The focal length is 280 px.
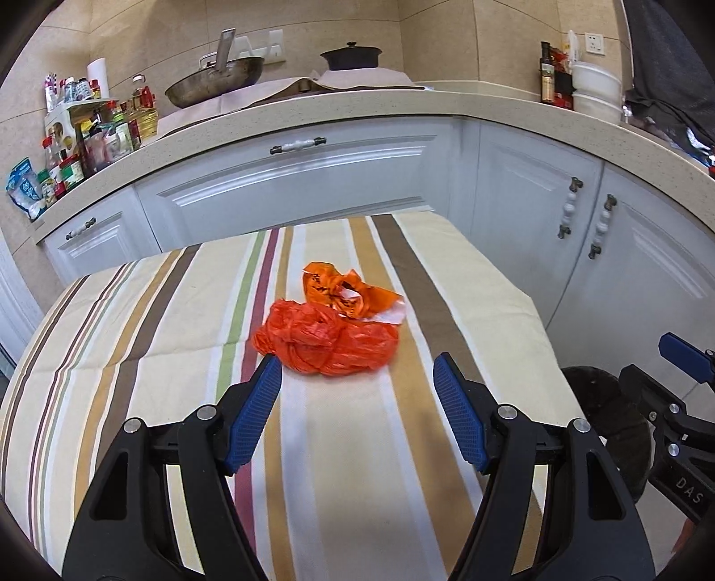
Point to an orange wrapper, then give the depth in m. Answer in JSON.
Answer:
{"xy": [344, 293], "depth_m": 0.194}

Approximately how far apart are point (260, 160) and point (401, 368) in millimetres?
521

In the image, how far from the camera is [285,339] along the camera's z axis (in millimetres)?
165

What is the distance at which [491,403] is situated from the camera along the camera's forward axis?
0.261ft

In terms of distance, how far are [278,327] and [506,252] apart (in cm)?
60.9

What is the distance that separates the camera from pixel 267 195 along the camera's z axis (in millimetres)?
565

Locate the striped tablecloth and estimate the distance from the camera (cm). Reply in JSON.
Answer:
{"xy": [179, 313], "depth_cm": 25.0}

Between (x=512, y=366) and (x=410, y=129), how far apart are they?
1.912 ft

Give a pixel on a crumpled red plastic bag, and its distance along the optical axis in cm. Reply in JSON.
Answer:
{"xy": [326, 344], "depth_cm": 16.1}

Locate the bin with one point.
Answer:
[595,393]

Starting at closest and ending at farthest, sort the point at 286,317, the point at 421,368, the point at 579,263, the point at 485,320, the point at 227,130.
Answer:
the point at 286,317, the point at 421,368, the point at 485,320, the point at 579,263, the point at 227,130

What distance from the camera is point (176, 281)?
0.298 m

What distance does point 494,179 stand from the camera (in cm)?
56.0

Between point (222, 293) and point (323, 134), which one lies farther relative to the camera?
point (323, 134)

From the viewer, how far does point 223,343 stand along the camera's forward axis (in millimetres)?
216

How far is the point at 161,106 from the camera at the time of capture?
59.6 centimetres

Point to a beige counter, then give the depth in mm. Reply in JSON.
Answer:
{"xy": [447, 107], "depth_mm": 531}

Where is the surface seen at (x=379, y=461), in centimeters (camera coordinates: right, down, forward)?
(1.2, 9.9, 13.6)

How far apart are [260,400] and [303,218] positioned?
0.580m

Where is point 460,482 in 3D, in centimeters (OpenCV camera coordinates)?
(5.7, 10.8, 11.9)

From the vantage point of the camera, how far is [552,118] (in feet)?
1.035

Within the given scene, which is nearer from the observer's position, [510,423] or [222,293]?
[510,423]
